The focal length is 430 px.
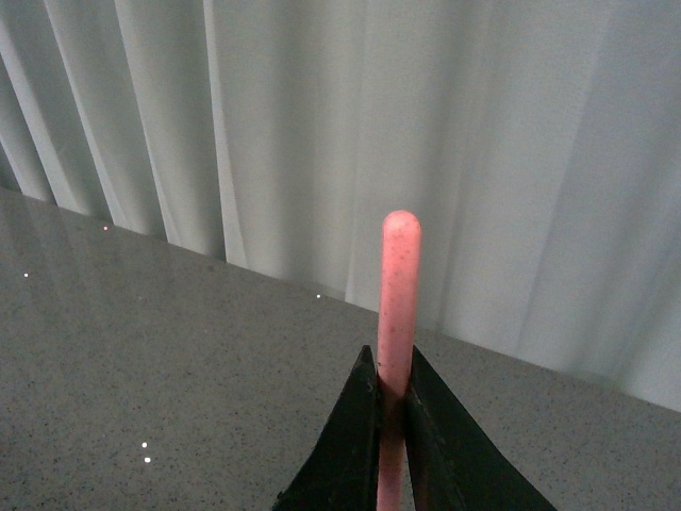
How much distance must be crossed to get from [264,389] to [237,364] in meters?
0.05

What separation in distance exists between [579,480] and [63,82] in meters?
0.82

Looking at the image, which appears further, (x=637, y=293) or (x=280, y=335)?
(x=280, y=335)

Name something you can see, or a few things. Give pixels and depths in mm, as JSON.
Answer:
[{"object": "chopstick", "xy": [396, 320], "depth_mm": 82}, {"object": "curtain", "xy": [319, 127], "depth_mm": 509}]

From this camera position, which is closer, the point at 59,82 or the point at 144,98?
the point at 144,98

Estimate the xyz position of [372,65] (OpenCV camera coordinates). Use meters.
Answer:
(0.032, -0.195, 0.421)

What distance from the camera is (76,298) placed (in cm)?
59.3

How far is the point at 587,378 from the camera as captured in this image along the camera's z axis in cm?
48.7

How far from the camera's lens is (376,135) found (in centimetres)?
45.6

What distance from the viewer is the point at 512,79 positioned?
0.37 meters

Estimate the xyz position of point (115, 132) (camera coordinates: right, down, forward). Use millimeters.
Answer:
(-335, -190, 623)

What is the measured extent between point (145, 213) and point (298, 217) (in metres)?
0.29

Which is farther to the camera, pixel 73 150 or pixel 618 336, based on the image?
pixel 73 150

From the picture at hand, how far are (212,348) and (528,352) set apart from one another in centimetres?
37.1

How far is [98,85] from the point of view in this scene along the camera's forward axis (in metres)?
0.59

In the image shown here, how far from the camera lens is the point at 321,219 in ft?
1.89

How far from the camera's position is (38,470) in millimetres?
370

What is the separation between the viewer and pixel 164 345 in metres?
0.51
